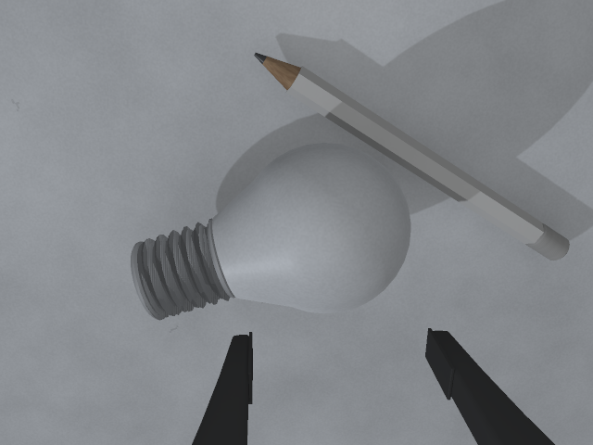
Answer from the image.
the camera and the pencil located at column 415, row 157 more than 10 cm apart?
(A) No (B) Yes
(B) Yes
Compute the depth of the bulb located at column 286, row 239 in camera coordinates.
(A) 30 cm (B) 20 cm (C) 13 cm (D) 9 cm
(C) 13 cm
Depth-wise, which is further back, point column 132, row 54 or point column 190, row 367?
(A) point column 190, row 367 (B) point column 132, row 54
(A) point column 190, row 367
What's the range from the camera to point column 230, row 337?
(A) 38 cm (B) 5 cm (C) 19 cm (D) 10 cm
(C) 19 cm
